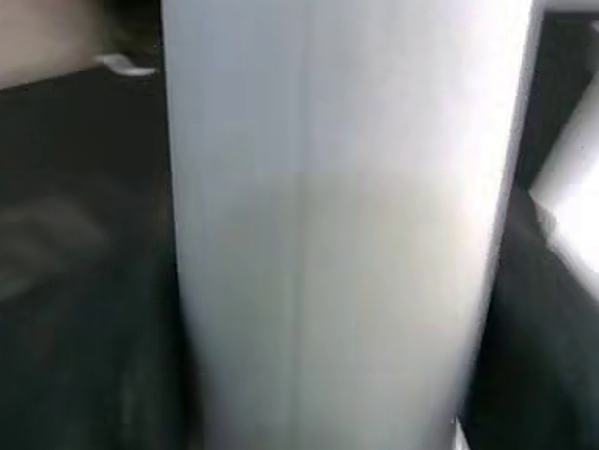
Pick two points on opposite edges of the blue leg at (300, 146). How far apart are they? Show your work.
Actual span ≈ 3.6 cm
Edge pixels: (172, 146), (514, 146)
Apparent span = 514 − 172 = 342 px
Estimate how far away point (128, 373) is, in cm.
6.5
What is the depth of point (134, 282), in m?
0.07
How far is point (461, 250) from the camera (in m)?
0.06
